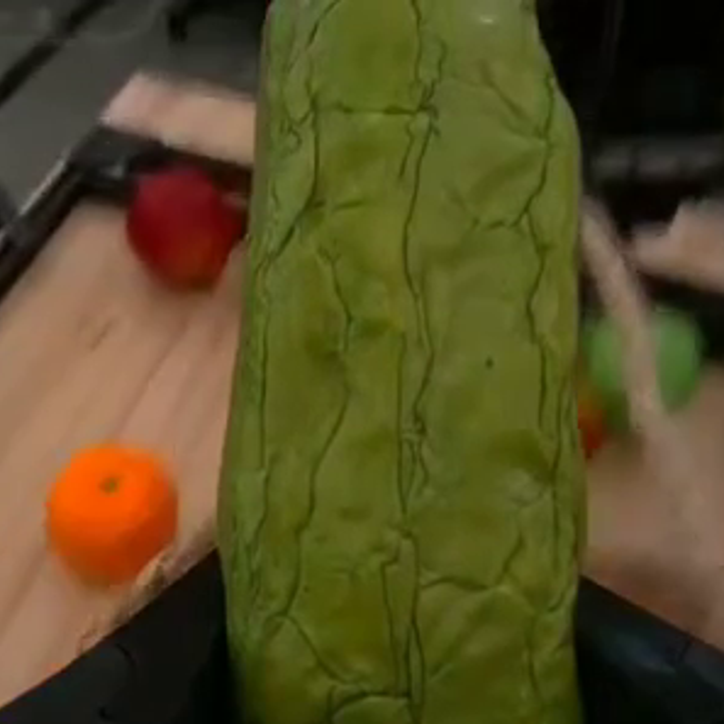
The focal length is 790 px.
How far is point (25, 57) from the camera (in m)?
2.284
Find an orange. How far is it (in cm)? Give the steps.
Pixel: (113, 508)
Edges: (63, 557), (160, 461)
Size in the image = sqrt((160 - 63)**2 + (557 - 461)**2) = 136 px
Physical size ~ 7.3 cm
Depth = focal length * physical size / size in the image = 790 * 7.3 / 136 = 42.4 cm
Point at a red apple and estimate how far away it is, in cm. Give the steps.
Pixel: (184, 218)
Edges: (133, 202), (229, 250)
Size in the image = sqrt((229 - 133)**2 + (250 - 202)**2) = 107 px
Physical size ~ 7.6 cm
Depth = focal length * physical size / size in the image = 790 * 7.6 / 107 = 56.1 cm
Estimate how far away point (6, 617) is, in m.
0.428
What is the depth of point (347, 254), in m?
0.075
